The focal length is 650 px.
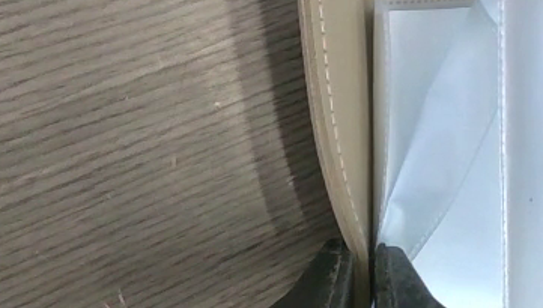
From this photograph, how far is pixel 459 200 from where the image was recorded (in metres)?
0.155

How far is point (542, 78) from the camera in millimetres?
156

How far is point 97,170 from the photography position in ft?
0.440

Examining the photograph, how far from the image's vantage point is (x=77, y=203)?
134 mm

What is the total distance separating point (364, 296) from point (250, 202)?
0.034 metres

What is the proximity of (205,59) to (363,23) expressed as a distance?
0.035 metres

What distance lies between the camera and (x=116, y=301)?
0.138m

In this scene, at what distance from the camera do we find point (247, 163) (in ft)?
0.473

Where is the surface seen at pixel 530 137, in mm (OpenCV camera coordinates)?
(65, -4, 157)

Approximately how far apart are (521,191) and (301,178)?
0.057 metres

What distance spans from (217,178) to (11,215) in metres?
0.040

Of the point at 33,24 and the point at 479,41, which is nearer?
the point at 33,24

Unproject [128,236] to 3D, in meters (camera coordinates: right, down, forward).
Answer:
(-0.028, 0.017, 0.138)

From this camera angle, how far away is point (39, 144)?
5.13 inches

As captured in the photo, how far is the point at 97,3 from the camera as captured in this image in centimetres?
13.1

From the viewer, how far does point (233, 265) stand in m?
0.146

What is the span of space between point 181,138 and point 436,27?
0.205 feet

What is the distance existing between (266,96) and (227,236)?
0.032 metres

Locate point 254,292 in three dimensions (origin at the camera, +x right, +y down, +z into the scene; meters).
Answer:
(-0.003, 0.031, 0.148)
